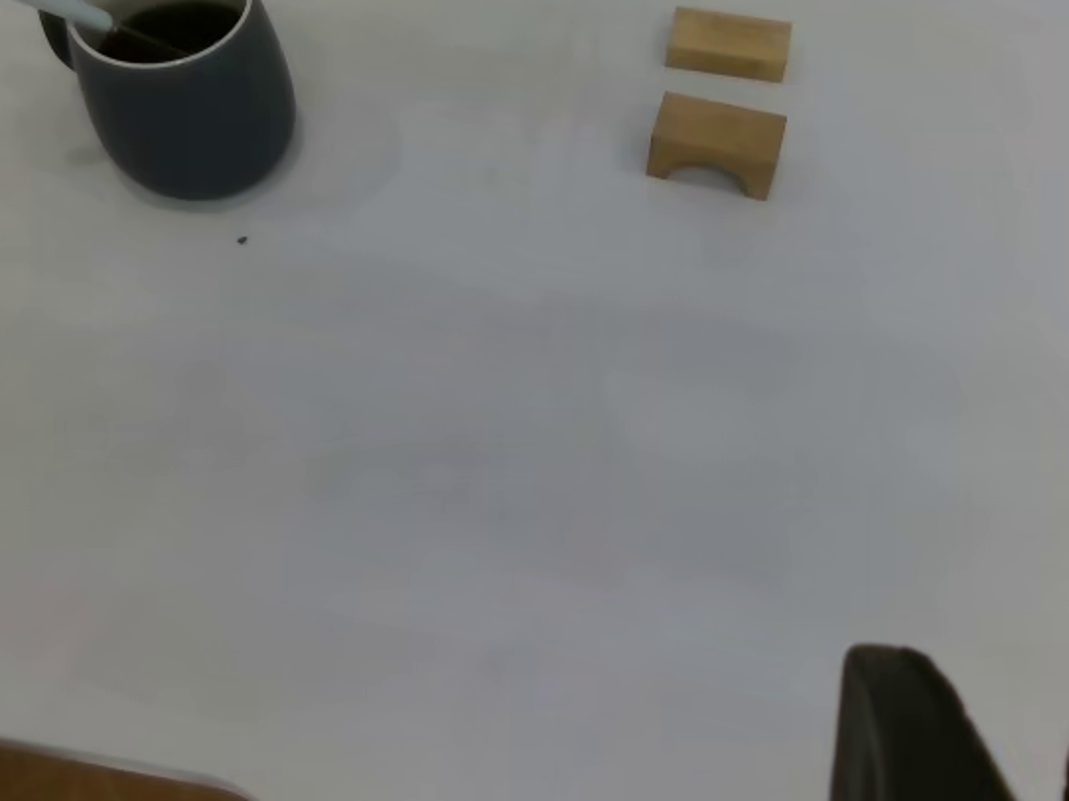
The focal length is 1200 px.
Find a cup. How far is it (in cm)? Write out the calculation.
Location: (182, 105)
Edges: (89, 113), (269, 23)
Apparent size = sqrt((269 - 89)^2 + (113 - 23)^2) = 201 px
Physical size ≈ 8.8 cm
Distance = focal length * physical size / apparent size = 1200 * 8.8 / 201 = 52.5 cm
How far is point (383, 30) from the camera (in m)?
0.629
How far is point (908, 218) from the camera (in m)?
0.575
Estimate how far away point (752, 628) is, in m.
0.475
